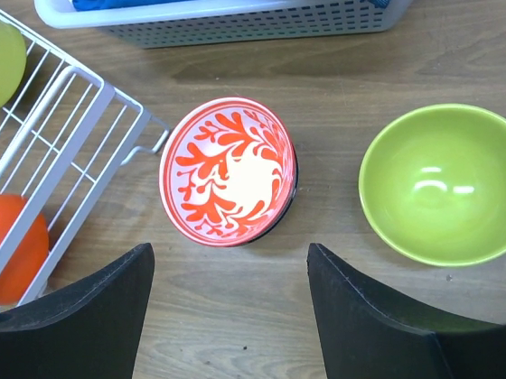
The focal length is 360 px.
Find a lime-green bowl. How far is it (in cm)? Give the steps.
Pixel: (445, 172)
Endpoints: (444, 105), (444, 265)
Apparent size = 265 - 105 = 160 px
Real size ≈ 10.9 cm
Distance from the camera = focal length · real size / apparent size = 360 · 10.9 / 160 = 24.5 cm
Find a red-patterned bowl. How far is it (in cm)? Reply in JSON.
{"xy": [228, 176], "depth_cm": 31.4}
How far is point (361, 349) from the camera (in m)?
0.081
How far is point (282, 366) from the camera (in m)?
0.306
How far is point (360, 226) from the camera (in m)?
0.303
